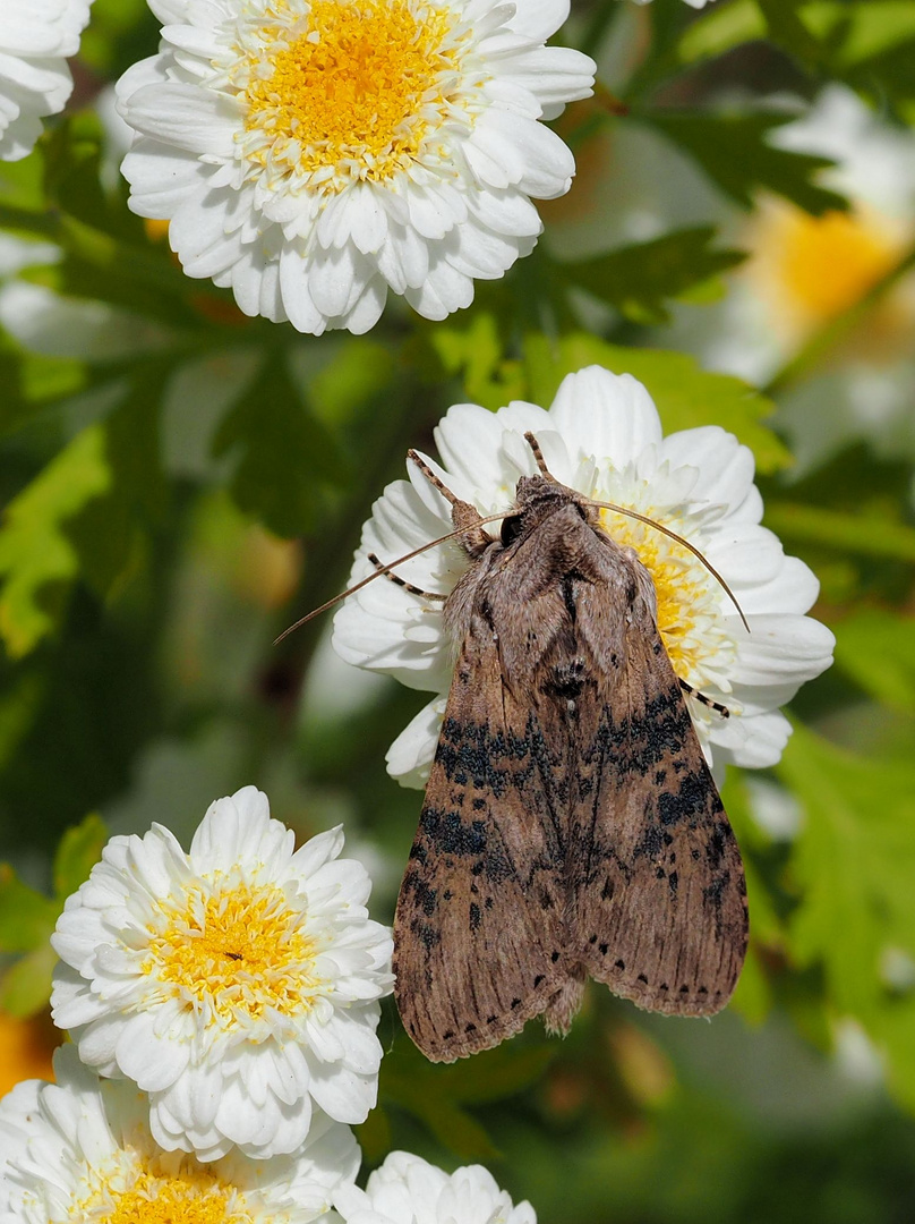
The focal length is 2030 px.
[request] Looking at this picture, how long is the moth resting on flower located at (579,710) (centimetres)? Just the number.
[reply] 2.5
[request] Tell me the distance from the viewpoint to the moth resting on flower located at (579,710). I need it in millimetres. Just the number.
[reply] 77
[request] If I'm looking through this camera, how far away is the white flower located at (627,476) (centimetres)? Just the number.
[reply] 7.6
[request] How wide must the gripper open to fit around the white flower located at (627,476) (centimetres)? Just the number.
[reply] 1.7
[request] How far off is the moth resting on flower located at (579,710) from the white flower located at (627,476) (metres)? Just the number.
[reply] 0.009
